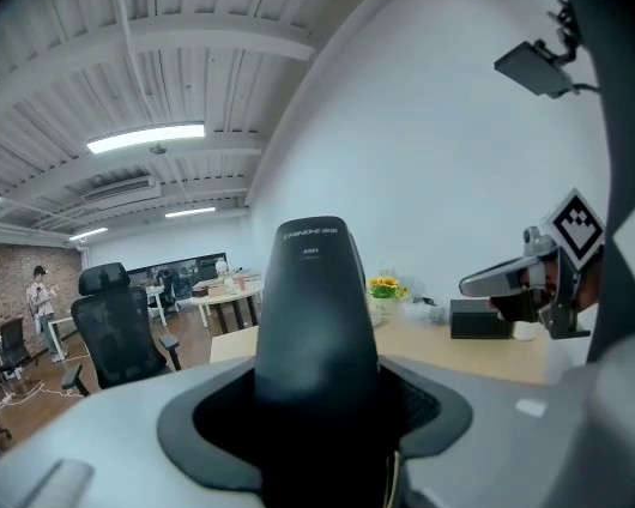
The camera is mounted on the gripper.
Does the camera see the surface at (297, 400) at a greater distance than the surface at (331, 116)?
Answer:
No.
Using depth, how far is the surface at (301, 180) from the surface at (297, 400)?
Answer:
Approx. 2.04 m.
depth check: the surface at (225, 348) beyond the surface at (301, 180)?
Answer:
No.
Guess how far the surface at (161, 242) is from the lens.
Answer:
Approx. 3.92 m.
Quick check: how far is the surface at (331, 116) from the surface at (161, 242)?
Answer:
Approx. 5.02 m.
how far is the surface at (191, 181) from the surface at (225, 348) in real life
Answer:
Approx. 4.27 m.
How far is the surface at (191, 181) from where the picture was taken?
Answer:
Approx. 3.50 m.
